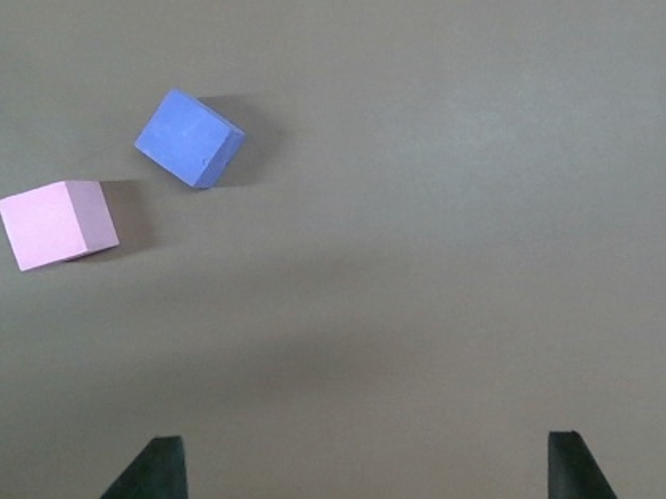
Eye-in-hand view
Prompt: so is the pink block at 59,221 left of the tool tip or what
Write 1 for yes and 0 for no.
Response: 1

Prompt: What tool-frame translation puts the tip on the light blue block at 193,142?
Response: Left: 0.164 meters, then up: 0.081 meters, then forward: 0.352 meters.

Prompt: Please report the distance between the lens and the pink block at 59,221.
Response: 0.501 meters.

